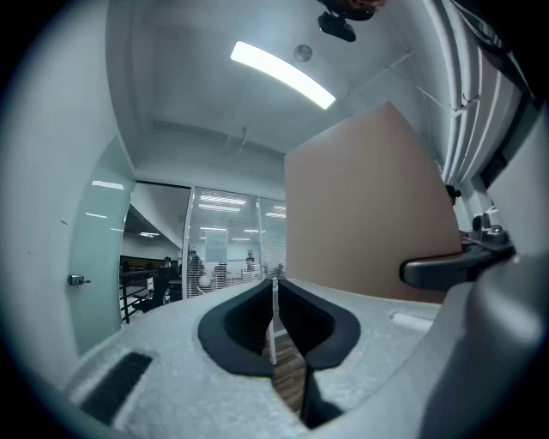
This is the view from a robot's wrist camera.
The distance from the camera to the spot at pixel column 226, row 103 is 58.9 in.
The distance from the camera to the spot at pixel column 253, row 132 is 80.5 in.
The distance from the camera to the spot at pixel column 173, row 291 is 49.6 in.
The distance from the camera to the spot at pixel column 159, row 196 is 58.5 in.
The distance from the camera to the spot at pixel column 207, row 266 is 60.9 in.
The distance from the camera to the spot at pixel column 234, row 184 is 83.2 in.
